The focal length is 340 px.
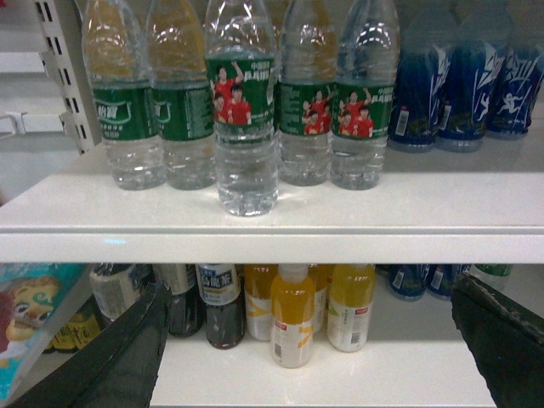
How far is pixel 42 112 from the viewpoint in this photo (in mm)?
612

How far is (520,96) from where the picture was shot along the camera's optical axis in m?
0.53

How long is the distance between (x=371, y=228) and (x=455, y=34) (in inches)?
12.37

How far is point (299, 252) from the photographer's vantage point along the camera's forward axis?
0.33 metres

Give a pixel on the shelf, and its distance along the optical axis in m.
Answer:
(272,217), 0.345 m

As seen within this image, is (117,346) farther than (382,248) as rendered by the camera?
No

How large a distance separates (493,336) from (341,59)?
32.3 centimetres

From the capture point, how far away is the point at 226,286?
0.49 metres

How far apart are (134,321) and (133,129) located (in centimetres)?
33.1

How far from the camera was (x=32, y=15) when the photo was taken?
54.6 centimetres

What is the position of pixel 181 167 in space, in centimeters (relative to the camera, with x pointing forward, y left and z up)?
(38.4, 11.0, 5.2)

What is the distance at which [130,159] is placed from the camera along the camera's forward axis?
1.249 feet

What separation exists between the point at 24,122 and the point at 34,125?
0.02 meters

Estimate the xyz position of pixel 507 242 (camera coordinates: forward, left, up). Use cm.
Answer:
(32.2, -21.9, -2.8)

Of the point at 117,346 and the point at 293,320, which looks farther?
the point at 293,320

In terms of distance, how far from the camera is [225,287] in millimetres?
495

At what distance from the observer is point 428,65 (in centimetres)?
45.3

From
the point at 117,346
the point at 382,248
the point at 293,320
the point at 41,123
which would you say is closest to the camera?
the point at 117,346
